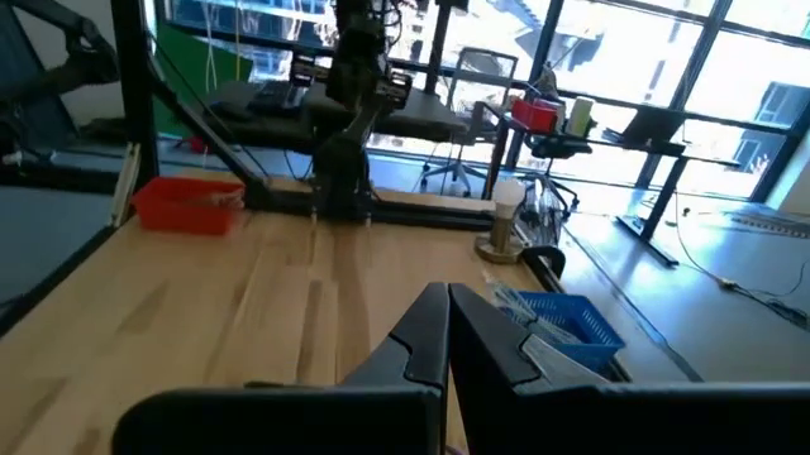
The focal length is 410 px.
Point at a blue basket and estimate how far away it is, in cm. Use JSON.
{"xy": [566, 310], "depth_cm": 62.7}
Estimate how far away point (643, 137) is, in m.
2.66
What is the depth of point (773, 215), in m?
4.43
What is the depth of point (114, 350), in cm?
45.7
